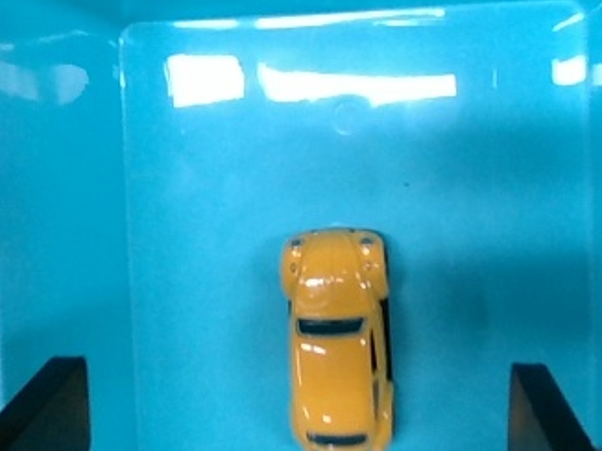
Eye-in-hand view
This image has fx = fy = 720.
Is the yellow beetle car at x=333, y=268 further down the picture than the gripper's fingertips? no
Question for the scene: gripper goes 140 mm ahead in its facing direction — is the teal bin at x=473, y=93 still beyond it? yes
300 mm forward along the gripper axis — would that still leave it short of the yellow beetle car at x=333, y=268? no
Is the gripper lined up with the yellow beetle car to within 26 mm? yes
